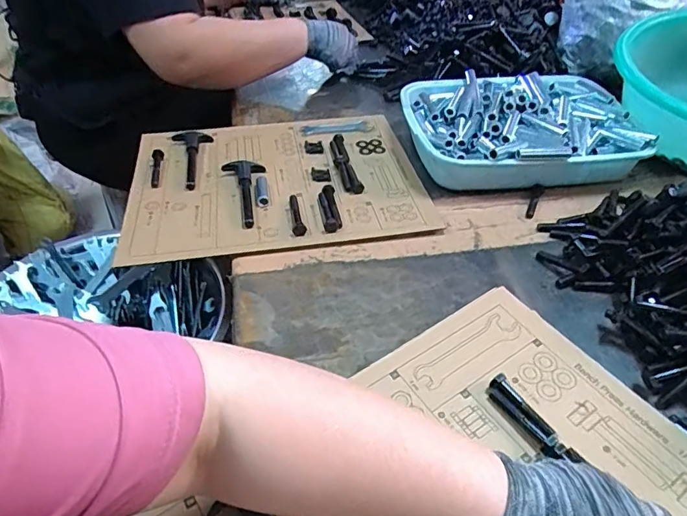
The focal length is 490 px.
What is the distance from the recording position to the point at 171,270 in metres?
0.722

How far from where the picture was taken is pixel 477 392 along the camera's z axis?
416 mm

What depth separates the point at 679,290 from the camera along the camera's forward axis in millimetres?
469

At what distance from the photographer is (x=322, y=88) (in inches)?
36.57

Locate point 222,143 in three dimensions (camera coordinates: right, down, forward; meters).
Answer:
(-0.182, -0.172, 0.744)

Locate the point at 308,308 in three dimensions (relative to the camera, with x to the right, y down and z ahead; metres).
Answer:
(-0.036, 0.052, 0.507)

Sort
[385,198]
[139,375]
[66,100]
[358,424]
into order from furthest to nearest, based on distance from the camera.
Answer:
[66,100] > [385,198] > [358,424] > [139,375]

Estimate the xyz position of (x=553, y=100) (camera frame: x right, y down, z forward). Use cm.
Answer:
(30.4, -22.7, 71.5)

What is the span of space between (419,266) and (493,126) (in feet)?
0.793

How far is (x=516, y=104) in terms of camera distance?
2.241 feet

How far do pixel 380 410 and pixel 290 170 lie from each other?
47.0cm

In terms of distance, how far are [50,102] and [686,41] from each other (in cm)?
116.0

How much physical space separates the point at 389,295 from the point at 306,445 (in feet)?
0.935

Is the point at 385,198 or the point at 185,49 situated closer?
the point at 385,198

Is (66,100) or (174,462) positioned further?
(66,100)

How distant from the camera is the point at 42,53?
0.959 meters

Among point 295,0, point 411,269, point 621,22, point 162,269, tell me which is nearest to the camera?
point 411,269

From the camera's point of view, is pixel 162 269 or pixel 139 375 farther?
pixel 162 269

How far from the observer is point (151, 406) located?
0.213 m

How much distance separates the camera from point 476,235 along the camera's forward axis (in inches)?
23.43

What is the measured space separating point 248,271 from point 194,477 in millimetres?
312

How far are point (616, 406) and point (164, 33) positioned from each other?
0.755 m

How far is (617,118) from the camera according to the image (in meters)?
0.691
